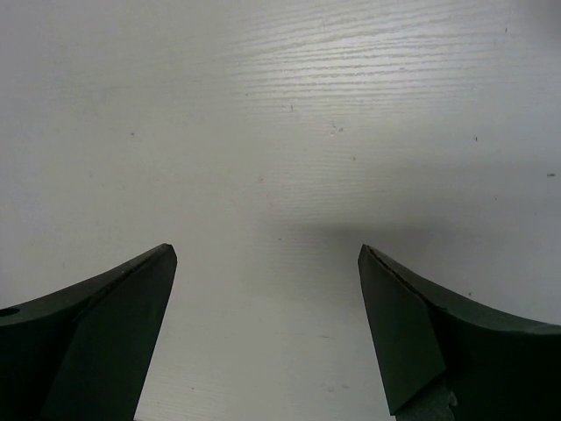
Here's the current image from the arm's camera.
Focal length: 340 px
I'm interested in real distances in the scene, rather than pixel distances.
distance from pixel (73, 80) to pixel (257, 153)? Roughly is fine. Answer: Roughly 193 millimeters
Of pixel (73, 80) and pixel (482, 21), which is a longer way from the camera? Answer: Pixel (73, 80)
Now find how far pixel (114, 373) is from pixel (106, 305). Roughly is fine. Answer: Roughly 21 millimeters
